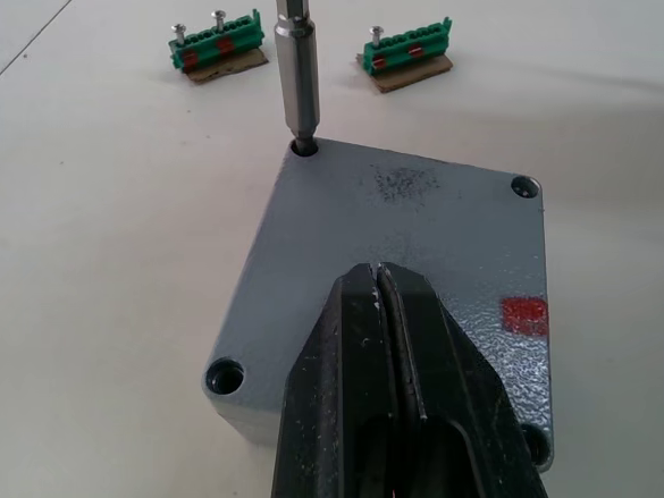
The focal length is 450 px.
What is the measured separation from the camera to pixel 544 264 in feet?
0.35

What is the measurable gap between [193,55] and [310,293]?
6.49 inches

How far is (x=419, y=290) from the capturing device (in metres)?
0.09

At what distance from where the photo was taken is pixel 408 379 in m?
0.06

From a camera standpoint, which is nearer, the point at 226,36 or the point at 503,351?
the point at 503,351

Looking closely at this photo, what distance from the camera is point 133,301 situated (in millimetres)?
159

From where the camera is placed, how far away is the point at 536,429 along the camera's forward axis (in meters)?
0.08

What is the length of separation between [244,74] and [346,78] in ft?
0.17

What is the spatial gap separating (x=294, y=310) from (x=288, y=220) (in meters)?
0.02

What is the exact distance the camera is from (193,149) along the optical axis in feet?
0.66

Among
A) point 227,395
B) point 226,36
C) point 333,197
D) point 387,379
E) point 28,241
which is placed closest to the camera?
point 387,379

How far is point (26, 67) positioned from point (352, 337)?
0.807ft

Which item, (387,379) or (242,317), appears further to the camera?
(242,317)

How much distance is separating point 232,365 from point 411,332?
1.61 inches

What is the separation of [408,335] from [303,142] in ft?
0.22

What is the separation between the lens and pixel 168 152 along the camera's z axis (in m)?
0.20

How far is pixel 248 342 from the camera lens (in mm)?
94

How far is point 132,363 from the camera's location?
147mm

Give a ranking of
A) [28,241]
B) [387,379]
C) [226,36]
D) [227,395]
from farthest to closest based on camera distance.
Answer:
[226,36] → [28,241] → [227,395] → [387,379]

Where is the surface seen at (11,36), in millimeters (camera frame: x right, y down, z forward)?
(-172, -114, 237)

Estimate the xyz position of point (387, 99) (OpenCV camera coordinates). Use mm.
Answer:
(27, -73, 218)

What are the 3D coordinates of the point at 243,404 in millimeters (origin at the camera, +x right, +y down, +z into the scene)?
(-17, 30, 87)

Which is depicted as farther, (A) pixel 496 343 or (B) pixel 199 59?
(B) pixel 199 59
